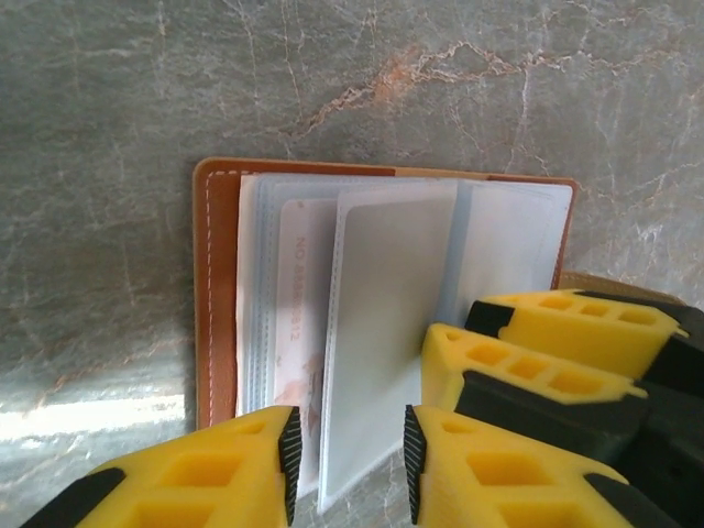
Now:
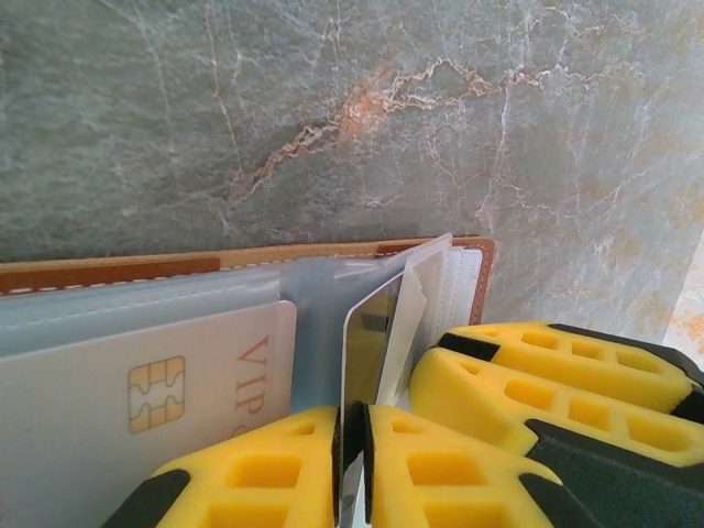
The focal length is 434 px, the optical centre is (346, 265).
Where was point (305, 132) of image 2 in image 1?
[348, 92]
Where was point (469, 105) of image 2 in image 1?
[489, 81]
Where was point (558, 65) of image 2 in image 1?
[580, 51]
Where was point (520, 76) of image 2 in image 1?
[540, 59]
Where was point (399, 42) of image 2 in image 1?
[424, 28]
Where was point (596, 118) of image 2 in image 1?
[629, 103]
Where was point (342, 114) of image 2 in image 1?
[377, 81]
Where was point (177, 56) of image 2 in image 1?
[262, 33]
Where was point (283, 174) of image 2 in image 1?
[331, 121]
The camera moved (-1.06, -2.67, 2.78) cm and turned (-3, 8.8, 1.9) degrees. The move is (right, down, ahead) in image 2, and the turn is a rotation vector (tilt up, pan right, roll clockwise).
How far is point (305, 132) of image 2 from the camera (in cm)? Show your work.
Match in image 1: (348, 92)
Lens distortion: small
With the camera's turn undone = (348, 92) rotated by (3, -8.8, -1.9) degrees = (274, 64)
Disparity in y = 64 - 132 = -68 px
Pixels from centre = 64 - 265 = -201 px
Depth = (focal length × move down - pixels from centre × move ahead) / disparity = (434 × (-2.67) - (-201) × 2.78) / (-68) = (-1158.78 - (-558.78)) / (-68) = -600 / (-68) = 8.8 cm
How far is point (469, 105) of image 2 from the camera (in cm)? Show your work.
Match in image 1: (489, 81)
Lens distortion: small
With the camera's turn undone = (489, 81) rotated by (3, -8.8, -1.9) degrees = (414, 57)
Disparity in x = 414 - 469 = -55 px
Pixels from centre = 414 - 346 = 68 px
Depth = (focal length × move right - pixels from centre × move ahead) / disparity = (434 × (-1.06) - 68 × 2.78) / (-55) = (-460.04 - 189.04) / (-55) = -649.08 / (-55) = 11.8 cm
